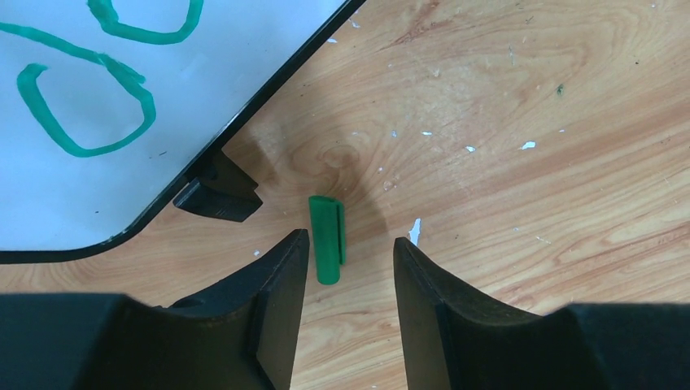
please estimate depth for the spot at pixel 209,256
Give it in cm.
approx. 16.6 cm

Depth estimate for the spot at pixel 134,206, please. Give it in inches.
approx. 4.7 in

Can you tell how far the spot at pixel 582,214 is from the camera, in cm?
approx. 16.7 cm

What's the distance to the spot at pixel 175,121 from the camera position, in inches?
approx. 4.0 in

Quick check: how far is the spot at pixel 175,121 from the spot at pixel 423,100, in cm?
approx. 9.5 cm

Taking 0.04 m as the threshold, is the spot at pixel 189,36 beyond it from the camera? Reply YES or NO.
YES

